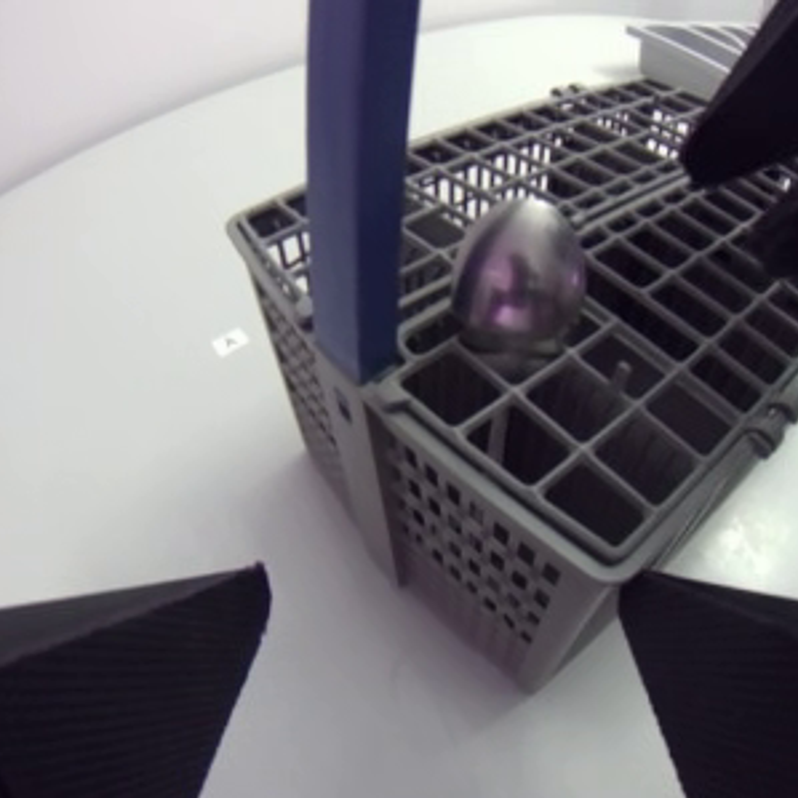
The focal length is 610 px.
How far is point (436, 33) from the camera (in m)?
0.624
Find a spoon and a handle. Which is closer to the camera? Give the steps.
Spoon: at (516, 268), depth ≈ 11.5 cm
Handle: at (364, 161), depth ≈ 8.9 cm
Depths: 8.9 < 11.5
Closer: handle
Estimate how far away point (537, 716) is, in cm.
19.5
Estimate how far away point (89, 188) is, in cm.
41.7
